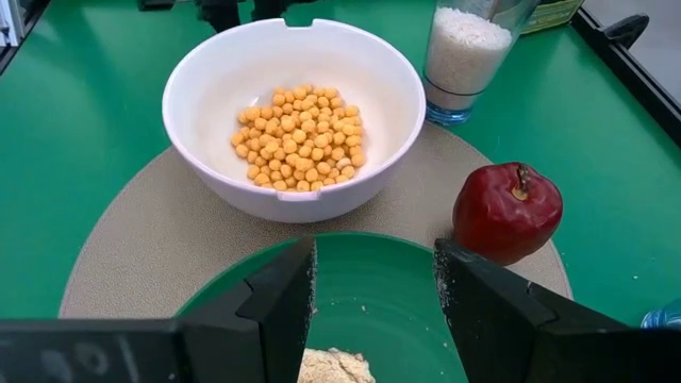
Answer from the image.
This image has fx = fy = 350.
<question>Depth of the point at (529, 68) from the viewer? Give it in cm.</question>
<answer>43.7 cm.</answer>
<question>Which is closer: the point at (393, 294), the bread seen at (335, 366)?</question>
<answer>The bread seen at (335, 366).</answer>
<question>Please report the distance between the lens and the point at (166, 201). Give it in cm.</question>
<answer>29.4 cm.</answer>
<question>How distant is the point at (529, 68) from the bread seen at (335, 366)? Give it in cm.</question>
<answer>42.6 cm.</answer>
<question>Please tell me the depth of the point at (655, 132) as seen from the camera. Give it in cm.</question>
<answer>38.3 cm.</answer>
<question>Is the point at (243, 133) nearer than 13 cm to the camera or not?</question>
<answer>No.</answer>
